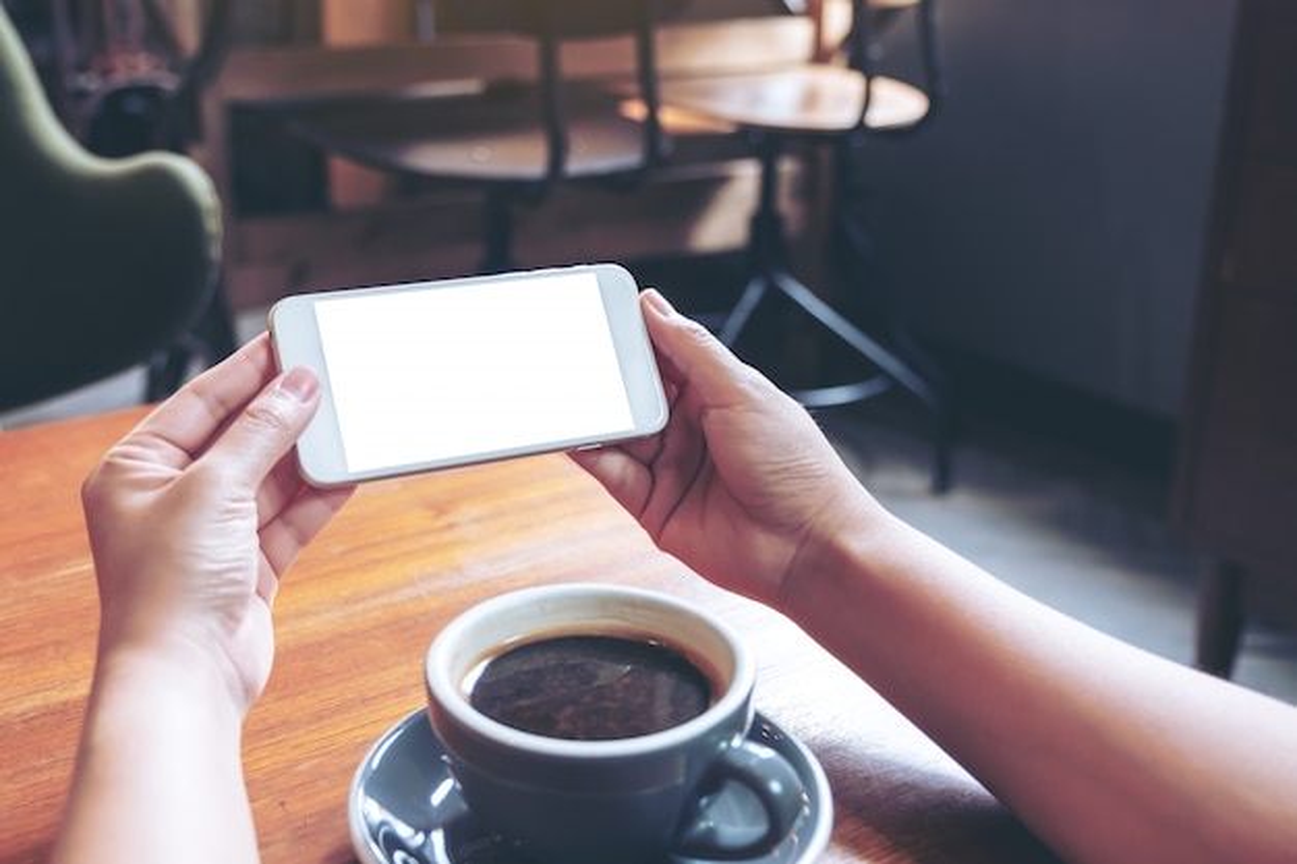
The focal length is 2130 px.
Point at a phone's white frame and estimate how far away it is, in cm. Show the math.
Location: (328, 429)
Edges: (282, 367), (651, 355)
Span in the image = sqrt((651 - 282)**2 + (367 - 355)**2) = 369 px
Physical span ~ 13.5 cm
Distance = focal length * physical span / span in the image = 2130 * 13.5 / 369 = 77.9 cm
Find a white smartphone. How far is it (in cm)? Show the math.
Location: (469, 369)
Edges: (282, 365), (651, 353)
Span in the image = sqrt((651 - 282)**2 + (365 - 353)**2) = 369 px
Physical span ~ 13.7 cm
Distance = focal length * physical span / span in the image = 2130 * 13.7 / 369 = 79.1 cm
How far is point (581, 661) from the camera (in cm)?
68.4
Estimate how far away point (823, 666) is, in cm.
78.4
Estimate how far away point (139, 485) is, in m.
0.701
